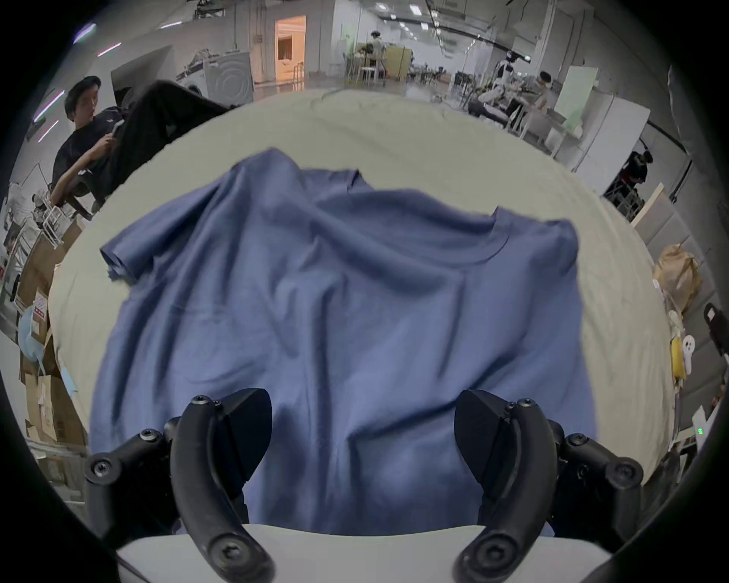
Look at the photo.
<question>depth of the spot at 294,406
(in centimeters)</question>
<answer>10.9</answer>
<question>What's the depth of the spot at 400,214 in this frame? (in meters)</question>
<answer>0.186</answer>
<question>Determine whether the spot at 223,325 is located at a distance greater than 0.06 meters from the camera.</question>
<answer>yes</answer>
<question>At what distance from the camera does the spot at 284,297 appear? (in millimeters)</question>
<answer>140</answer>
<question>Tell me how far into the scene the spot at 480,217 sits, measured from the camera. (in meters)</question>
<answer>0.192</answer>
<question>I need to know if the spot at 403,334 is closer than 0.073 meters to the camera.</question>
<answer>no</answer>
